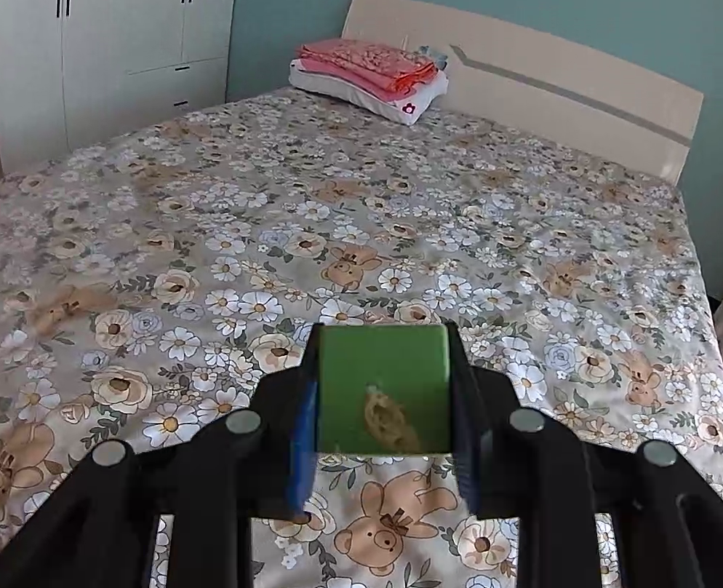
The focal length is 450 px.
The depth of point <216, 130> is one hundred thirty-eight centimetres.
The straight-line distance between point <216, 130> and point <265, 19> is one hundred forty-one centimetres.
In this photo, of point <651, 335> and point <265, 19>, the one closer to the camera is point <651, 335>.
Point <655, 128> is at a depth of one hundred fifty-four centimetres.
The range from the camera to point <606, 201> is one hundred thirty-eight centimetres.
The vector from point <651, 335> to point <34, 223> has a length of one hundred thirty-eight centimetres.
Point <34, 223> appears at a camera distance of eighty centimetres.
